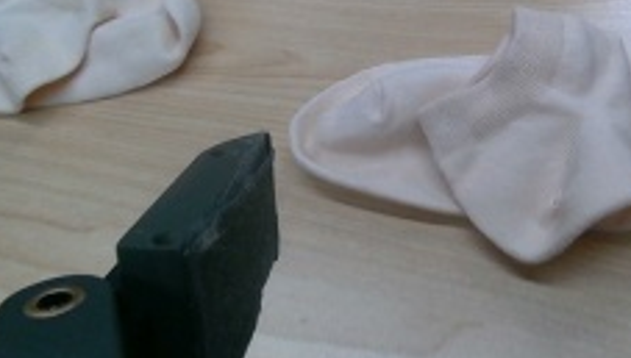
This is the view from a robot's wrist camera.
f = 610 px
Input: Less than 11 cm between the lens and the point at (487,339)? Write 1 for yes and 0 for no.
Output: 0
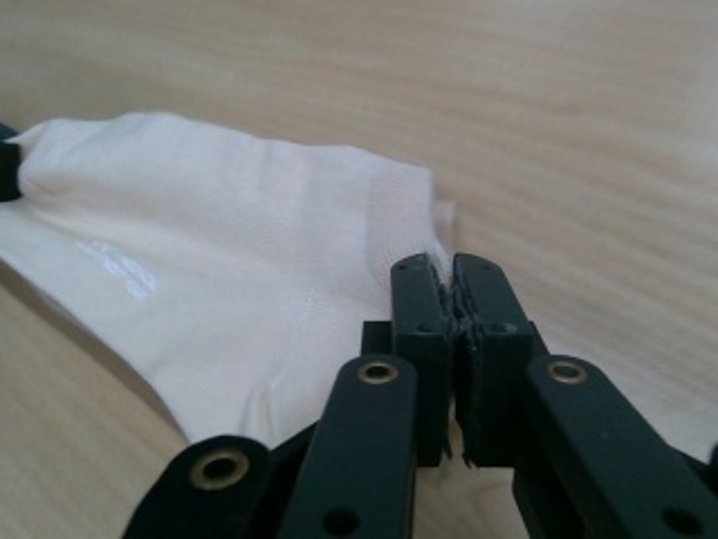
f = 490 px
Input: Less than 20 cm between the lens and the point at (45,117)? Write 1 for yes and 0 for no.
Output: 0
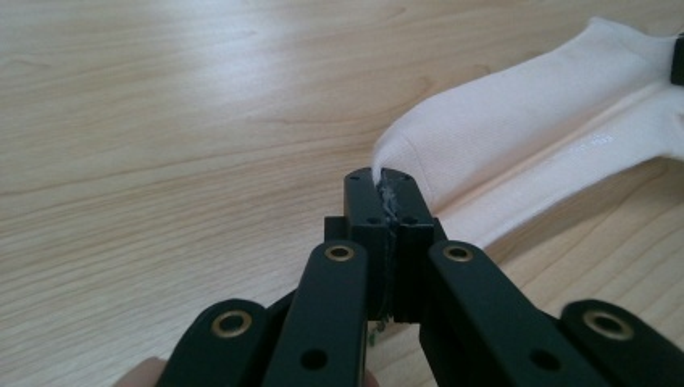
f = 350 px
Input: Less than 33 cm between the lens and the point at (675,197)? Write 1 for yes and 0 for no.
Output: 1
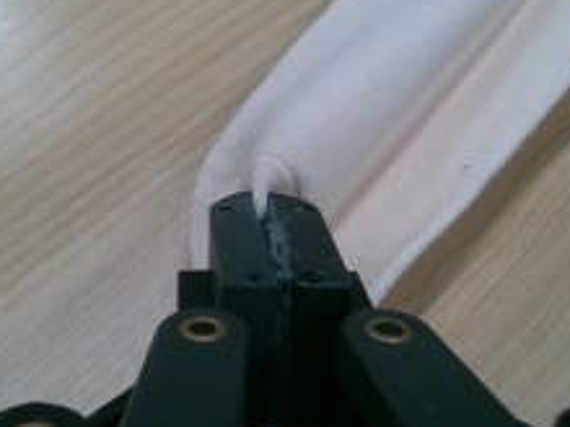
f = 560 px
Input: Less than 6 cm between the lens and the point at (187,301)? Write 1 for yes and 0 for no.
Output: 0
